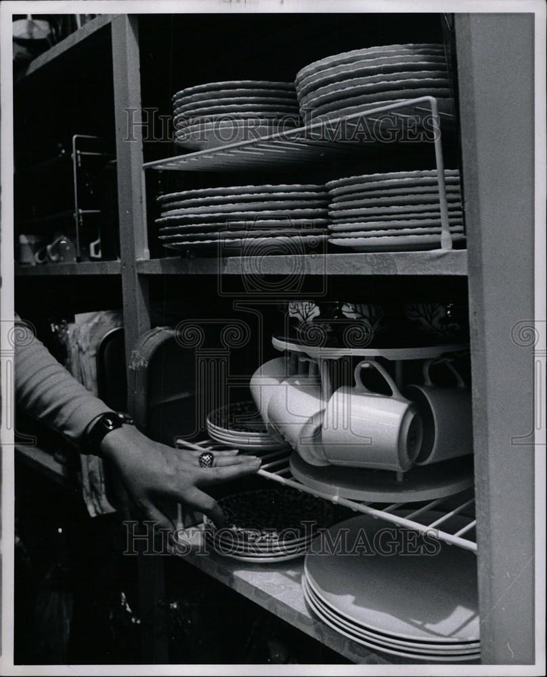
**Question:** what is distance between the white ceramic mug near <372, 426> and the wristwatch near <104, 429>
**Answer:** approx. 14.7 inches

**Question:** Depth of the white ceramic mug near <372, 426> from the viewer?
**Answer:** approx. 39.1 inches

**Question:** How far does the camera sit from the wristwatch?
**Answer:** approx. 46.8 inches

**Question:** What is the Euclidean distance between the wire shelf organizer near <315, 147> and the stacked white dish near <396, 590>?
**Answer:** approx. 21.1 inches

